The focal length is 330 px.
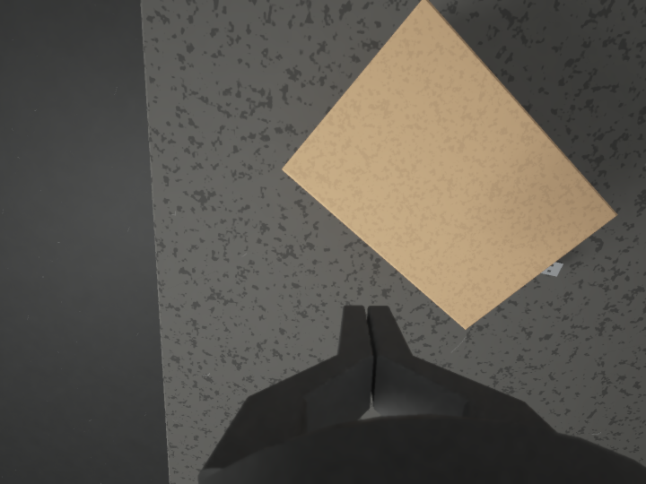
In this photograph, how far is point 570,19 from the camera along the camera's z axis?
14.9 cm

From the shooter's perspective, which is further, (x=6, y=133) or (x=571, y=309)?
(x=6, y=133)

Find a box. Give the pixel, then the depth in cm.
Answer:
[447,172], 12.2 cm

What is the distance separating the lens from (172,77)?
0.168 meters

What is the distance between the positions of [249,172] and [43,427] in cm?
165.9

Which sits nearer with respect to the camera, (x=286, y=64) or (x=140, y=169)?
(x=286, y=64)

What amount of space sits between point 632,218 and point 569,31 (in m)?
0.104

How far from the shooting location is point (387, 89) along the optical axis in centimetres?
11.3

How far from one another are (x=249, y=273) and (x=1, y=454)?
187.7 centimetres

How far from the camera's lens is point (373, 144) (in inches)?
4.72

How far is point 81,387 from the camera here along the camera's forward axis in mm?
1171

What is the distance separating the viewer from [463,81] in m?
0.111

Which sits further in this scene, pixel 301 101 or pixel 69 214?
pixel 69 214

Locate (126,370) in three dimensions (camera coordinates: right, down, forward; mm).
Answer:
(-665, 437, 1129)

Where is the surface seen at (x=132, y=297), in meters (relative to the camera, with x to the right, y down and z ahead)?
(-0.583, 0.169, 1.017)

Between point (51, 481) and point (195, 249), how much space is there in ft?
6.106

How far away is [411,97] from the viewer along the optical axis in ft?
0.372

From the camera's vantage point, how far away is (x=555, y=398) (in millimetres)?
228
